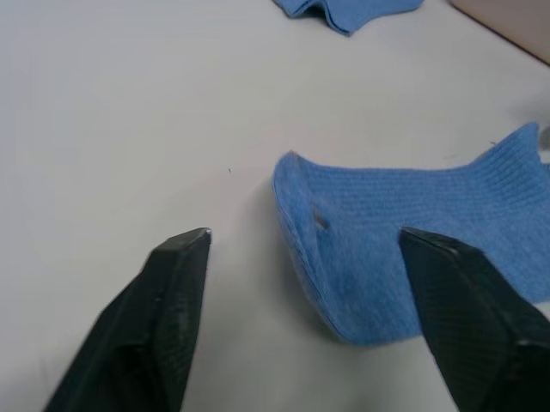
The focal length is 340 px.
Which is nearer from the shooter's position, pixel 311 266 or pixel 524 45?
pixel 311 266

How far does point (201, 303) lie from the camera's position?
8.3 cm

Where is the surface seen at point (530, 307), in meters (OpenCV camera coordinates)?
(0.045, 0.018, 0.059)

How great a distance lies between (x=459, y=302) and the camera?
0.07 metres

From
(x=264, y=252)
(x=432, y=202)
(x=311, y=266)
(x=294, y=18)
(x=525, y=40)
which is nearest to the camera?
(x=311, y=266)

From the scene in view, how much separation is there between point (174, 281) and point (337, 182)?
0.315 feet

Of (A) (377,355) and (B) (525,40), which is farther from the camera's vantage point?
(B) (525,40)

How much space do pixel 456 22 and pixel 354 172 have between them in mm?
332

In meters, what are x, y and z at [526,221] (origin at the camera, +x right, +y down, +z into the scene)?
(0.125, 0.008, 0.165)

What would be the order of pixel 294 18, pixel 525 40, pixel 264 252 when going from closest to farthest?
1. pixel 264 252
2. pixel 294 18
3. pixel 525 40

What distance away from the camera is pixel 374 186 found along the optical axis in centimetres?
15.2

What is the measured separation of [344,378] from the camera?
0.331 ft

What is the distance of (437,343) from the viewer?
0.243ft

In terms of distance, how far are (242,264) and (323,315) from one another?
32 millimetres

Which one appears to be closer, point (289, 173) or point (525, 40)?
point (289, 173)

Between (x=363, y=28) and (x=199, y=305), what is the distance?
0.28 meters

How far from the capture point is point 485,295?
0.06 meters

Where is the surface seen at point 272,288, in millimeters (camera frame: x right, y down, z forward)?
(0, 28, 116)

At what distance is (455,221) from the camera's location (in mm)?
155

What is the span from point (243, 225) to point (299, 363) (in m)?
0.05

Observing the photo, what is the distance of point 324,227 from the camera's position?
11.2cm

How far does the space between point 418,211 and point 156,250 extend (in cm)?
11.9

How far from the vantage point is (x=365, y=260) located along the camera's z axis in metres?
0.11
